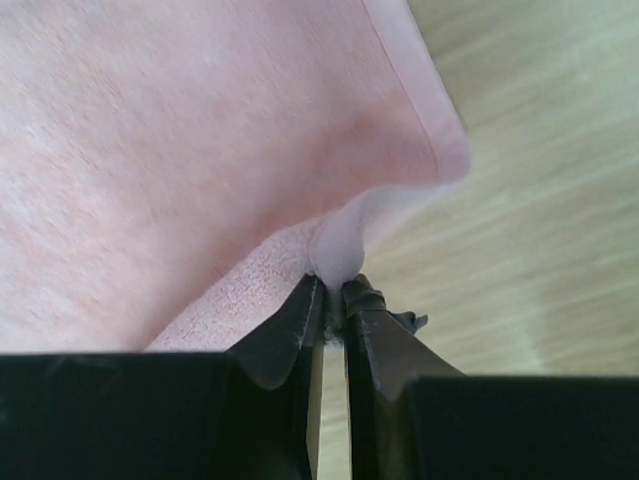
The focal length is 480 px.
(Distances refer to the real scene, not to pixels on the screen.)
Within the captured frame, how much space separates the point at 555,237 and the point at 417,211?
67 millimetres

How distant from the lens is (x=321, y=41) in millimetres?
200

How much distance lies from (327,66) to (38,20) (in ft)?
0.447

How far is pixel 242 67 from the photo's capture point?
0.703 ft

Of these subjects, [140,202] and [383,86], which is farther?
[140,202]

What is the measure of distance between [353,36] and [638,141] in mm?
128

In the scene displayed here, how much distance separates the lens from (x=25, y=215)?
0.933ft

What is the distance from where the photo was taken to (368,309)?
4.29 inches

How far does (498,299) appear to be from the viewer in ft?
0.816

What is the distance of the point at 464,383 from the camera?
0.033 metres

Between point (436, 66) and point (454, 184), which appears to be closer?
point (436, 66)

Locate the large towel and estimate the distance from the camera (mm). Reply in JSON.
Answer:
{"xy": [133, 115], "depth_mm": 238}

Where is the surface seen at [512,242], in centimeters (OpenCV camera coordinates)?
(9.4, 0.1, 23.1)

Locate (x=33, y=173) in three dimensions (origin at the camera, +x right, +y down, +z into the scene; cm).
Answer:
(-15.5, -3.6, 26.8)

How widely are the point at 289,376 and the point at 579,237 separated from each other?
0.200 m

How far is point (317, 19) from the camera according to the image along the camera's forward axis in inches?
7.76

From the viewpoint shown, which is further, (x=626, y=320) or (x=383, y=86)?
(x=626, y=320)

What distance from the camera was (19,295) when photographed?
1.051 feet
